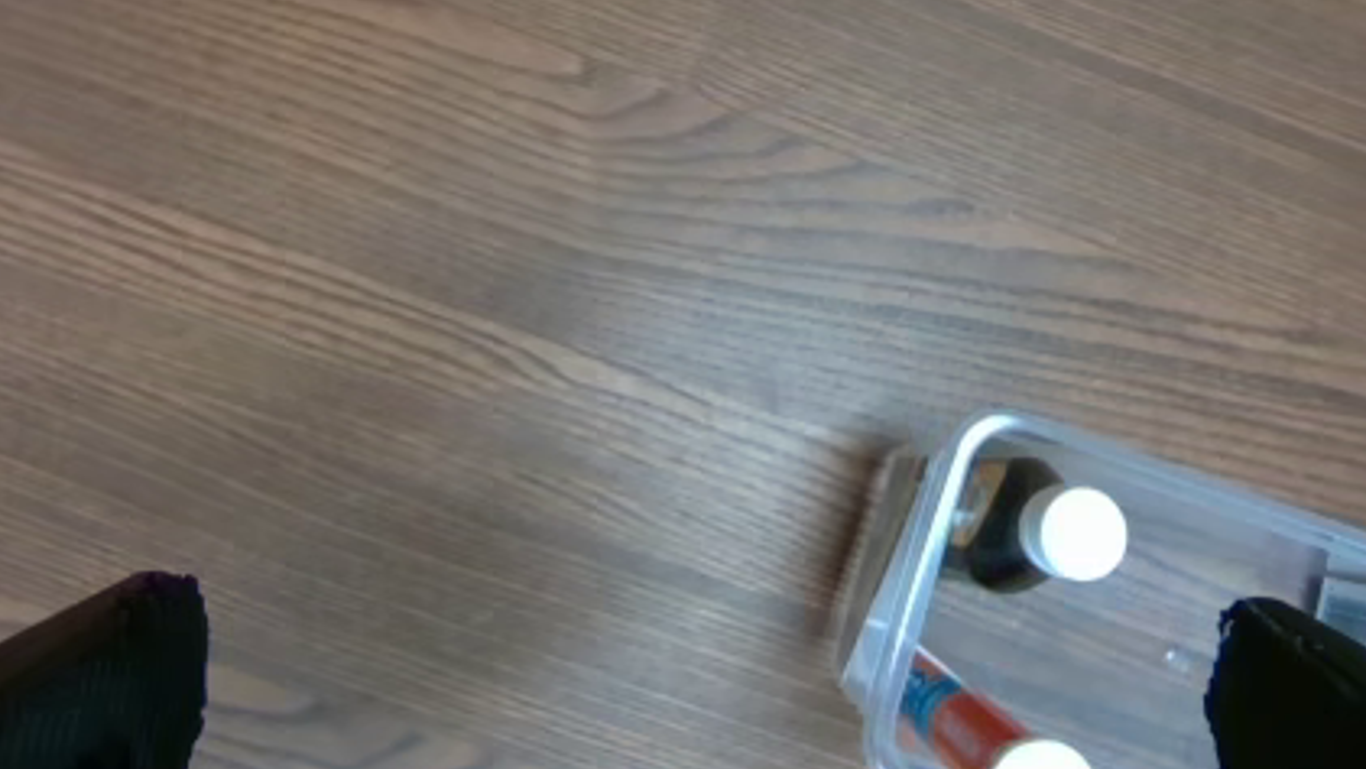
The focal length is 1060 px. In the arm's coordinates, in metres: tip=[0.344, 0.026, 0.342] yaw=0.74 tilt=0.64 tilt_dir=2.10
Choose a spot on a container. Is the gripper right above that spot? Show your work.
Container: at (1085, 653)
Spot straight below the gripper: (567, 483)
Error right in the image: about 0.226 m
Error up in the image: about -0.072 m
Image right, in the arm's axes = (cos(yaw), sin(yaw)) = (cos(0.74), sin(0.74)) = (0.738, 0.674)
Image up, in the arm's axes = (-sin(yaw), cos(yaw)) = (-0.674, 0.738)
Move = error right * image right + error up * image up = 0.226 * (0.738, 0.674) + (-0.072) * (-0.674, 0.738) = (0.215, 0.099) m
Target = tip + move = (0.344, 0.026) + (0.215, 0.099) = (0.559, 0.125) m
Length of the move = sqrt(0.215^2 + 0.099^2) = 0.237 m
Lined up (within 0.02 m)? 0.237 >= 0.02, so no
